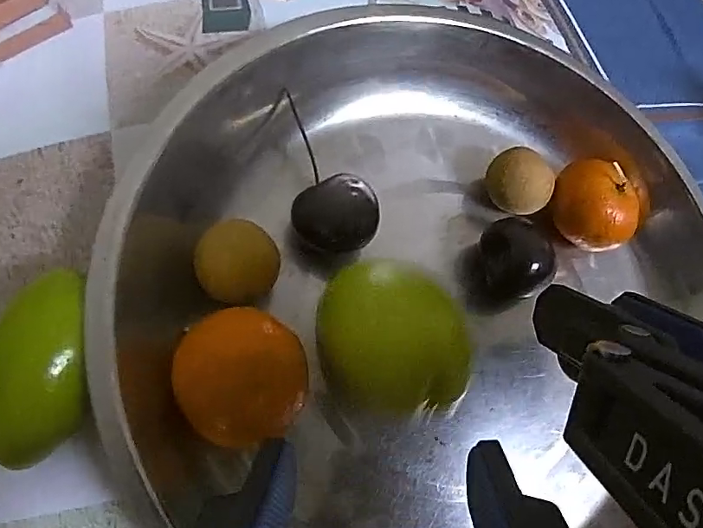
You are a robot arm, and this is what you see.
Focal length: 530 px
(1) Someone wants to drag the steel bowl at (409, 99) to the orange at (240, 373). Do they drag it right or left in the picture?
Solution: left
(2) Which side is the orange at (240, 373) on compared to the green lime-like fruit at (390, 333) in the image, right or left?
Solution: left
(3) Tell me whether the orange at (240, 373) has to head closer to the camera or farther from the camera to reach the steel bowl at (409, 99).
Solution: farther
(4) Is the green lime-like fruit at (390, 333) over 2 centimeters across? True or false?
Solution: true
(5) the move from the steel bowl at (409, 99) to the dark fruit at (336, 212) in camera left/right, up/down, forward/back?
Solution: 2.5 centimeters to the left, 5.1 centimeters down and 3.3 centimeters back
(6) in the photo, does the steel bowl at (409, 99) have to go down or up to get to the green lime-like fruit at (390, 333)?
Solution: down
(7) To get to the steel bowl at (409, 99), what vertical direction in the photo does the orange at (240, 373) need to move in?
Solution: up
